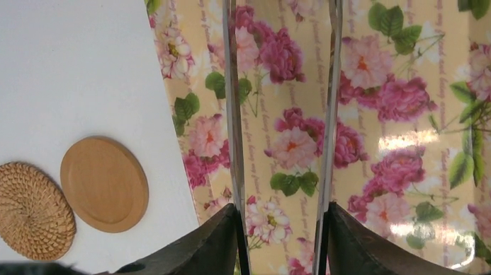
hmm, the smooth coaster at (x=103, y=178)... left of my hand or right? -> Left!
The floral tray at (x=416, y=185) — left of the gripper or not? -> nope
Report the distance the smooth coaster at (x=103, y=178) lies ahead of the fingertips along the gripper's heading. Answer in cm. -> Something like 8.7 cm.
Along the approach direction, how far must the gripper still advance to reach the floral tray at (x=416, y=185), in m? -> That'd be 0.047 m.
